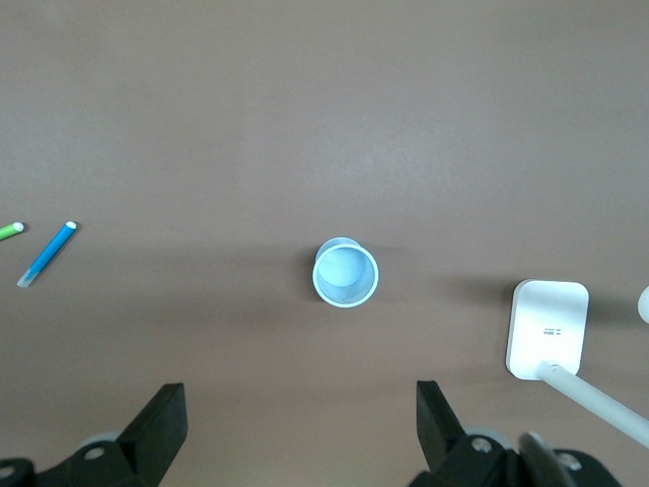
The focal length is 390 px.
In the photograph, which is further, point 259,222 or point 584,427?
point 584,427

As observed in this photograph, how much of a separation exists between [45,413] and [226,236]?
433 millimetres

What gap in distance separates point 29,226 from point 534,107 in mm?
818

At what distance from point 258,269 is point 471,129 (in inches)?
15.88

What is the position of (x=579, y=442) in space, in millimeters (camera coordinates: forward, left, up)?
(683, -444, -348)

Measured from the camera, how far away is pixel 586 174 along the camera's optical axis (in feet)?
2.055

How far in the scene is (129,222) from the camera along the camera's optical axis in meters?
0.619

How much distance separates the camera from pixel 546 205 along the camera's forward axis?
0.631m

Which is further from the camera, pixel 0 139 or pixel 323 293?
pixel 0 139

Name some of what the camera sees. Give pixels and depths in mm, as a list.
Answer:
- white stand (548, 327): 639 mm
- pale blue cup (315, 275): 541 mm
- blue marker (49, 253): 605 mm

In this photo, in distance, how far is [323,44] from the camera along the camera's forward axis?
0.593m

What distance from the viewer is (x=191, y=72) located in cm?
59.3

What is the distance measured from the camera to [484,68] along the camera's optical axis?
23.72 inches

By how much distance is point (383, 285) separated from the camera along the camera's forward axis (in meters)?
0.641

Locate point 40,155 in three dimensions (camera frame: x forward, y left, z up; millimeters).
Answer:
(603, 445, 139)

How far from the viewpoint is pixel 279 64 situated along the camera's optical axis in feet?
1.952

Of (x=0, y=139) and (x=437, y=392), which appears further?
(x=0, y=139)

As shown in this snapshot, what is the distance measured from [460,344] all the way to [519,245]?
0.190 m
